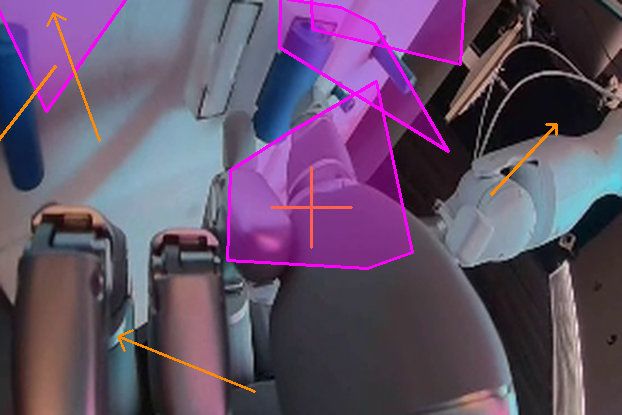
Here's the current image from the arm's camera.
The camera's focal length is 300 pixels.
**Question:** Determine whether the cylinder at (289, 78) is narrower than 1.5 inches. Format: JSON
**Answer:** {"answer": true}

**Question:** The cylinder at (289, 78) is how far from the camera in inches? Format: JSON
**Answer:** {"answer_in": 5.9}

